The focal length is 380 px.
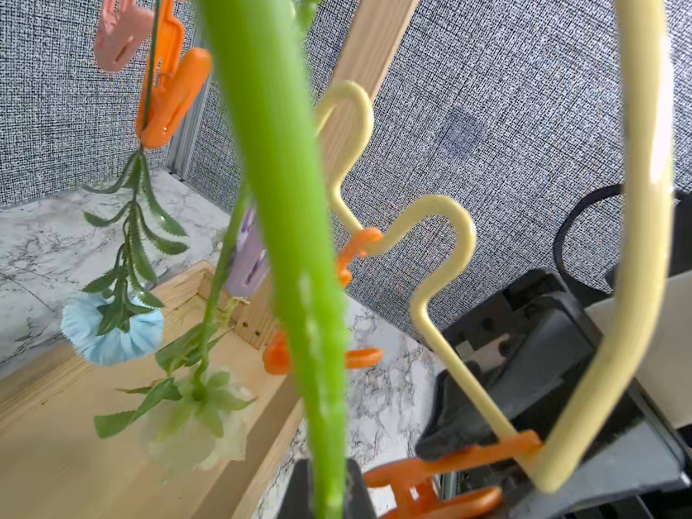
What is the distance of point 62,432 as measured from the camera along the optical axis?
325 mm

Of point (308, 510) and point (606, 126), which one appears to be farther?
point (606, 126)

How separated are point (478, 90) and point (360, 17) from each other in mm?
356

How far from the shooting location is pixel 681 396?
0.157 metres

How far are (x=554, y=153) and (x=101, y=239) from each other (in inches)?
28.35

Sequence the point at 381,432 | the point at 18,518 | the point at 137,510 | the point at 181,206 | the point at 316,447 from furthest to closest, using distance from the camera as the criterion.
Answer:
the point at 181,206 > the point at 381,432 > the point at 137,510 > the point at 18,518 > the point at 316,447

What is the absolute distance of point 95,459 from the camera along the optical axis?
1.060 ft

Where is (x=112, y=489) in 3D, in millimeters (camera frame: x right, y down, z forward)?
(-209, 192, 314)

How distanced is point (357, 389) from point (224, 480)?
0.810 feet

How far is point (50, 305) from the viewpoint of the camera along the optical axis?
414mm

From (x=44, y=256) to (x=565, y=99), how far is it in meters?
0.779

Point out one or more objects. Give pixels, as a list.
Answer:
- long green stem [269, 155]

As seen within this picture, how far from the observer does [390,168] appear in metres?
0.713

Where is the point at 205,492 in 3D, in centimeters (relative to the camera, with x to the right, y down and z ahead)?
(-13.9, 21.5, 35.5)

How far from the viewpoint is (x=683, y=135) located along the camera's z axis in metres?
0.587

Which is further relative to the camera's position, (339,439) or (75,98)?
(75,98)

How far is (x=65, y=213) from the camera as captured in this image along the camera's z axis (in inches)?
20.95

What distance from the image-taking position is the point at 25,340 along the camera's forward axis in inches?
14.70
